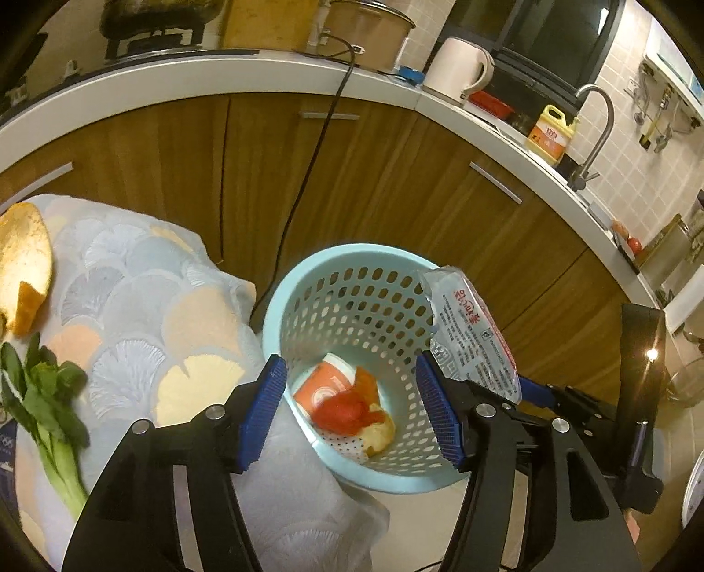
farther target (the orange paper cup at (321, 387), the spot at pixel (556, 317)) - The spot at pixel (556, 317)
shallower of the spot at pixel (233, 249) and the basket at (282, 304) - The basket at (282, 304)
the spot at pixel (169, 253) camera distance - 16 cm
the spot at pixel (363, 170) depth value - 63 cm
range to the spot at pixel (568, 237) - 42 cm
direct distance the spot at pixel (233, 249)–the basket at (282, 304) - 35 cm
